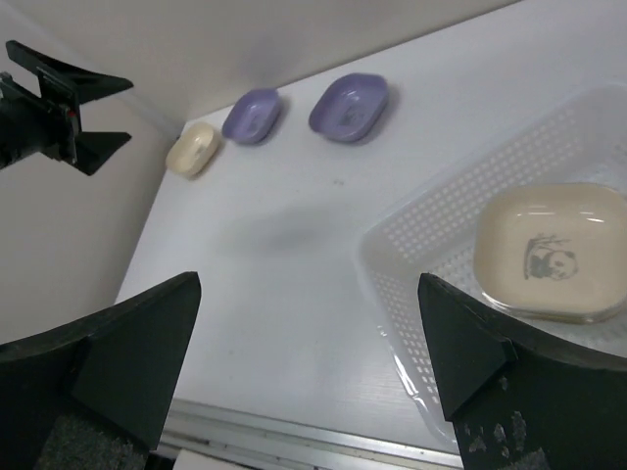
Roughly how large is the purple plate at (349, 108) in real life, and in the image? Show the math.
Physical size ≈ 14.4 cm
Edges: (328, 138), (371, 75)
Size in pixels = √((371 − 328)² + (138 − 75)²) = 76 px
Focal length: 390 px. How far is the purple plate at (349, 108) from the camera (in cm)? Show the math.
Distance = focal length × physical size / size in pixels = 390 × 14.4 / 76 = 73.9 cm
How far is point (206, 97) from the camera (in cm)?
98.7
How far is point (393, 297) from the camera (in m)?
0.445
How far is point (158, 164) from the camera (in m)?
1.070
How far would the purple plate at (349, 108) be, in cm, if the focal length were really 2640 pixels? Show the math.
Distance = focal length × physical size / size in pixels = 2640 × 14.4 / 76 = 500.2 cm
